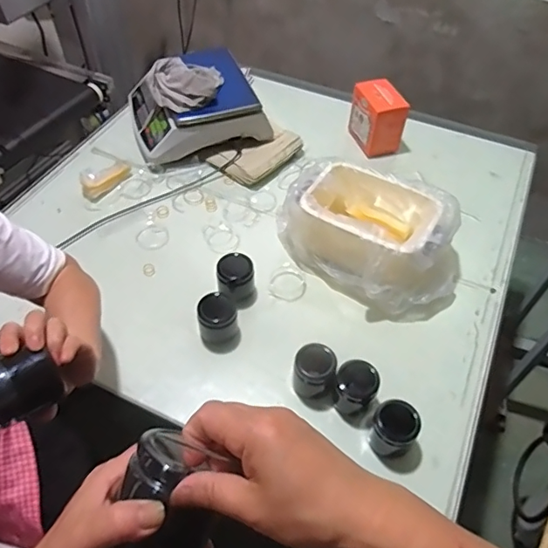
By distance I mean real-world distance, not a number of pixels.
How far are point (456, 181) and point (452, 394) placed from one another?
56.8 cm

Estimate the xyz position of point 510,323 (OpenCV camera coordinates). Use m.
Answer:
(0.699, 0.146, 1.471)

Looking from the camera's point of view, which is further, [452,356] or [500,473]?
[500,473]

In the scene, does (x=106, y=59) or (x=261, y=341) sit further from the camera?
(x=106, y=59)

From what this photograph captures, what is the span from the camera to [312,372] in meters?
0.77

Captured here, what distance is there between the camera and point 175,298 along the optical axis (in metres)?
0.93

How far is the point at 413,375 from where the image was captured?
85.5 centimetres

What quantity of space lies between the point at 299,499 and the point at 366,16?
1690 mm

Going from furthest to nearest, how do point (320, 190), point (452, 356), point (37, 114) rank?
1. point (37, 114)
2. point (320, 190)
3. point (452, 356)

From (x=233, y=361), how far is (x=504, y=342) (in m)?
0.97

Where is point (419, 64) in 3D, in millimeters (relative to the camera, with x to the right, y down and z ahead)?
(488, -705, 1674)

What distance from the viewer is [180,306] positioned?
91.6 centimetres

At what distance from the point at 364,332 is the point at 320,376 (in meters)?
0.18

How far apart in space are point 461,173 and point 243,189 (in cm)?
52.0

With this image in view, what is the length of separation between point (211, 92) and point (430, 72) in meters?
0.94

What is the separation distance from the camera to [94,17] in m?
1.41

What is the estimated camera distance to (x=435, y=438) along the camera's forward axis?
30.49 inches

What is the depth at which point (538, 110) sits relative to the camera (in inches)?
62.69

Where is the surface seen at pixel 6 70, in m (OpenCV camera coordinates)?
(-0.830, -0.633, 1.547)

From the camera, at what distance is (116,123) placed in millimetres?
1257

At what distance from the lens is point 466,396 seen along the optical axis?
816 mm

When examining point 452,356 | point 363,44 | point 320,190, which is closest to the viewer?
point 452,356

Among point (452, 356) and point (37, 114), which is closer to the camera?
point (452, 356)
